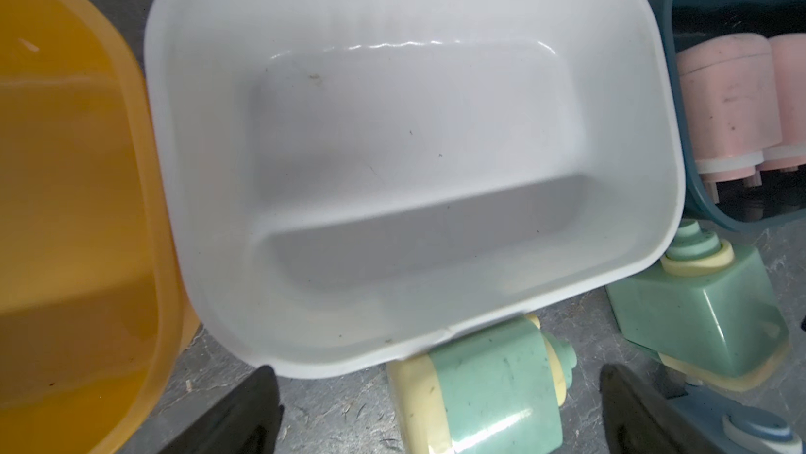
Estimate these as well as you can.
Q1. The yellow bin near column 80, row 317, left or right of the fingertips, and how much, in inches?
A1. Left by 6.5 in.

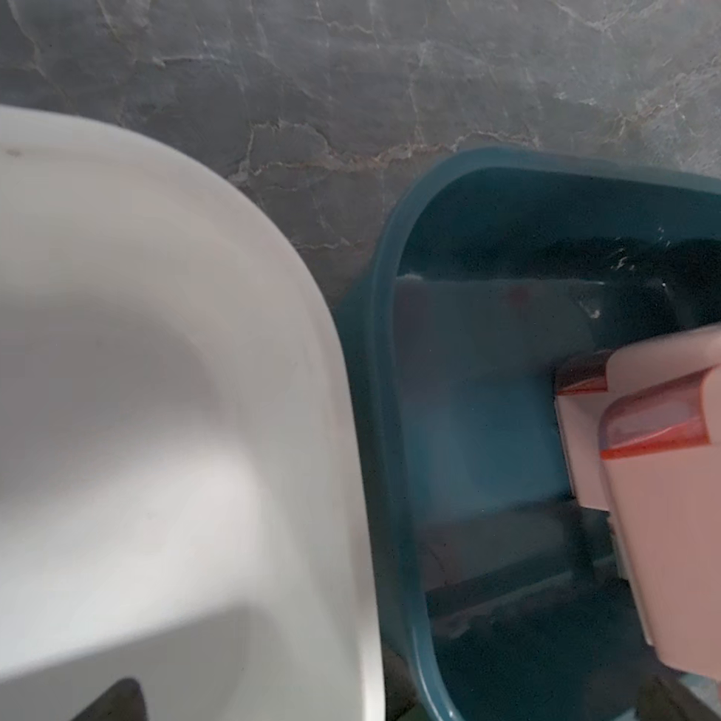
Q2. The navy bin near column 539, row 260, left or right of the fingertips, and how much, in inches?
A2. Right by 2.6 in.

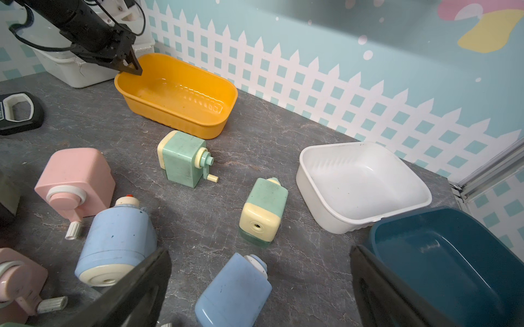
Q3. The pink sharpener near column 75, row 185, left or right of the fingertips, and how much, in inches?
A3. Left by 9.1 in.

